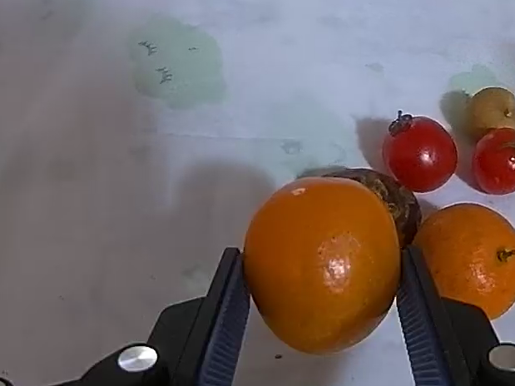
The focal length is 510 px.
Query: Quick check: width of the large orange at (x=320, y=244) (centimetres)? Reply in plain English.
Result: The estimated width of the large orange at (x=320, y=244) is 3.4 cm.
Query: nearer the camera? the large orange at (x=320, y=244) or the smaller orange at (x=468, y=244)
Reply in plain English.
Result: Of the large orange at (x=320, y=244) and the smaller orange at (x=468, y=244), the shallower in depth is the large orange.
